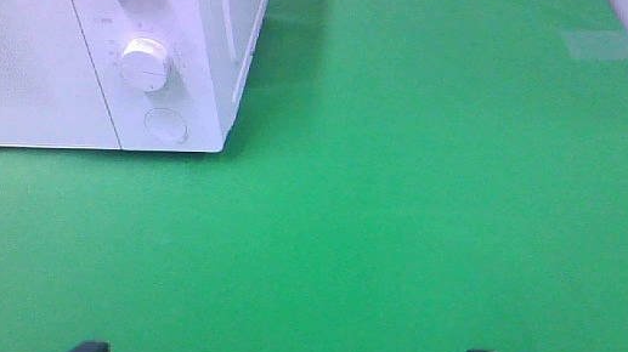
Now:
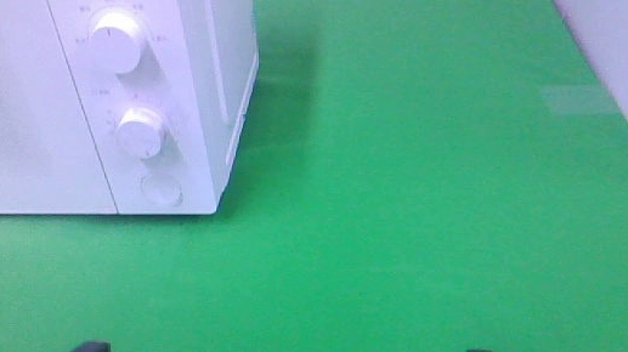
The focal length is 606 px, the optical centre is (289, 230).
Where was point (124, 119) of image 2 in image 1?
[127, 50]
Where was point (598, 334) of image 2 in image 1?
[610, 279]
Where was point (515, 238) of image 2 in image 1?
[529, 182]
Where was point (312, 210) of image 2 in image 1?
[321, 151]
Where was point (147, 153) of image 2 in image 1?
[151, 86]
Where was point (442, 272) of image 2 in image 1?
[453, 215]
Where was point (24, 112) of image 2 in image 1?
[25, 39]
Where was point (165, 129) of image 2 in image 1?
[170, 61]
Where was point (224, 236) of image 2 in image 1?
[230, 175]
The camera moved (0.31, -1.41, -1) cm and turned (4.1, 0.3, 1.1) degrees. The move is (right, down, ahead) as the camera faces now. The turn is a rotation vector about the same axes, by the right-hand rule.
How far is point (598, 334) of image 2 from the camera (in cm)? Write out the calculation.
Same point in image 1: (610, 279)
Lens distortion: small
Corrected for the turn = (610, 279) rotated by (-4.1, -0.3, -1.1) degrees = (610, 317)
Disparity in y = 317 - 334 = -17 px
Pixels from centre = 317 - 230 = 87 px
Depth = (focal length × move down - pixels from centre × move ahead) / disparity = (606 × (-1.41) - 87 × (-1)) / (-17) = (-854.46 - (-87)) / (-17) = -767.46 / (-17) = 45.1 cm
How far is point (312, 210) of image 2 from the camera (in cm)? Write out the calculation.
Same point in image 1: (321, 151)
Lens distortion: small
Corrected for the turn = (321, 151) rotated by (-4.1, -0.3, -1.1) degrees = (317, 194)
Disparity in y = 194 - 210 = -16 px
Pixels from centre = 194 - 230 = -36 px
Depth = (focal length × move down - pixels from centre × move ahead) / disparity = (606 × (-1.41) - (-36) × (-1)) / (-16) = (-854.46 - 36) / (-16) = -890.46 / (-16) = 55.7 cm
